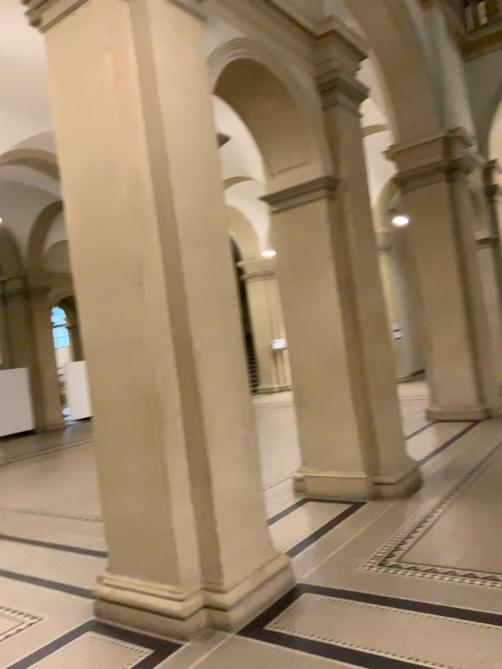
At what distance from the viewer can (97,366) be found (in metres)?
3.60

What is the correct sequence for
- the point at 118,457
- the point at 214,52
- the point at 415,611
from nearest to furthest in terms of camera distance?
the point at 415,611 → the point at 118,457 → the point at 214,52

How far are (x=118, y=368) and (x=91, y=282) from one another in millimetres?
592

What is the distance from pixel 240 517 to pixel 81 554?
1.97 meters

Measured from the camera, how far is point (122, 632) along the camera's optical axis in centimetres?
337

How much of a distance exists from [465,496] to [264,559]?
88.3 inches

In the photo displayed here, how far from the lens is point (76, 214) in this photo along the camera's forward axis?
146 inches

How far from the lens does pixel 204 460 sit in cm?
342

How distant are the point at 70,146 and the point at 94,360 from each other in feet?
4.69

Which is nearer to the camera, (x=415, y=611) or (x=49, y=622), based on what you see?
(x=415, y=611)

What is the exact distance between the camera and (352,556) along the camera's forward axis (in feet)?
13.1

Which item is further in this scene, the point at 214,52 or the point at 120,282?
the point at 214,52

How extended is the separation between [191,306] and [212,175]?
3.00 feet

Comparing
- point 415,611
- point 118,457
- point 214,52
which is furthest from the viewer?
point 214,52

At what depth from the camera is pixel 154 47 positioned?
348cm

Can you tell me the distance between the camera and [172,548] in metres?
3.37

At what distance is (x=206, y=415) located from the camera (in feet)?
11.3

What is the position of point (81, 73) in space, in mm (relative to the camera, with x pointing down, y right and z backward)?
(-1668, -1099, -3580)

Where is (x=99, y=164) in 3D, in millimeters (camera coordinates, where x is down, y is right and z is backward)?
(-1060, -963, -3516)

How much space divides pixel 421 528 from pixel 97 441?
2593 millimetres

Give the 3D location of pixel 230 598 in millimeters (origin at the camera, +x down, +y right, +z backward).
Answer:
(1564, -129, -3275)

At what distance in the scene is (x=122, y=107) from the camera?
3410 mm

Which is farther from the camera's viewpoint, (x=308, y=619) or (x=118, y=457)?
(x=118, y=457)
